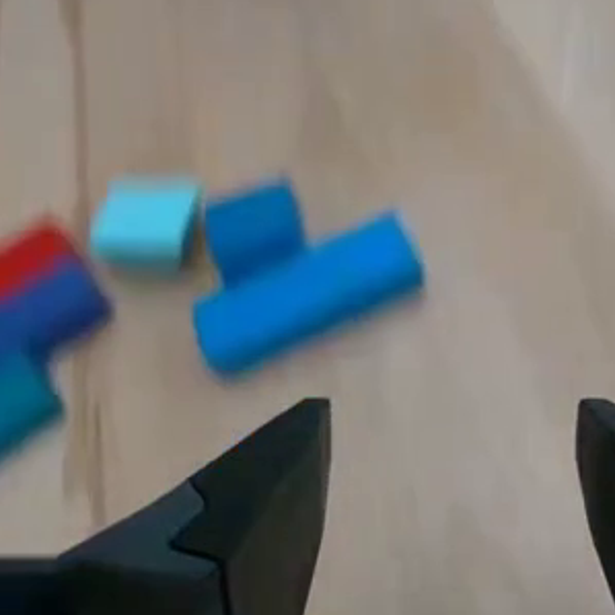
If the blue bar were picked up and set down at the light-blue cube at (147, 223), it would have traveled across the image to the left.
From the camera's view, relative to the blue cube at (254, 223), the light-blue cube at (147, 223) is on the left.
